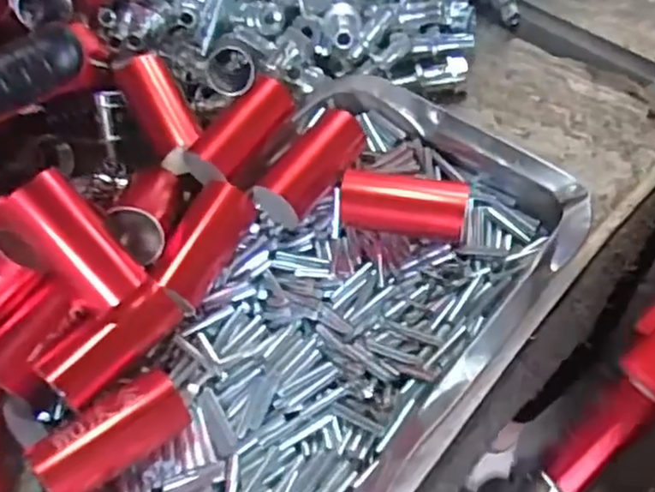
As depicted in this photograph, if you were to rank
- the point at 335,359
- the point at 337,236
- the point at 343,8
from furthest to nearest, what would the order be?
the point at 343,8
the point at 337,236
the point at 335,359

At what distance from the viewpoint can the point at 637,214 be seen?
338mm

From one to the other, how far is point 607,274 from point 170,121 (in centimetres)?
24.0

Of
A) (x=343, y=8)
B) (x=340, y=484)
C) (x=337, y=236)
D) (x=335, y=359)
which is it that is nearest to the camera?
(x=340, y=484)

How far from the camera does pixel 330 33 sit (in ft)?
1.35

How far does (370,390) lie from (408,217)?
8.5 cm

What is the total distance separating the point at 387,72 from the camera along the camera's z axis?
1.338 feet

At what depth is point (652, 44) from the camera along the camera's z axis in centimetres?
40.0

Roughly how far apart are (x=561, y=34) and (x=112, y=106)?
0.28 meters

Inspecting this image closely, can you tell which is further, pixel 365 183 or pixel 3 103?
pixel 3 103

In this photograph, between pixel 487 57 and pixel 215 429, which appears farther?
pixel 487 57

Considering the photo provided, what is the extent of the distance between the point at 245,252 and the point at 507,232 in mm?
133

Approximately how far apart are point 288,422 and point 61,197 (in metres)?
0.14

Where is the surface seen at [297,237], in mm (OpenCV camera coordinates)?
(-16, -4, 356)

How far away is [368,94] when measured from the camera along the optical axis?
1.246ft

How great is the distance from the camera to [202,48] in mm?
423

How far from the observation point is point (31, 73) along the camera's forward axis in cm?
36.8

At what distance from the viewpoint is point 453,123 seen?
35.4cm

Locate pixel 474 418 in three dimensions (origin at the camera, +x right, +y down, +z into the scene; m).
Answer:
(0.067, 0.078, 0.304)

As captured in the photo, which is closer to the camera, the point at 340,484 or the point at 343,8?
the point at 340,484

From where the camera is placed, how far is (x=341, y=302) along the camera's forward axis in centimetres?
33.4

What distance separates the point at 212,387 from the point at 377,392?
0.08 metres

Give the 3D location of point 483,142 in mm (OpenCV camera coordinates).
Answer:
(79, -52, 342)
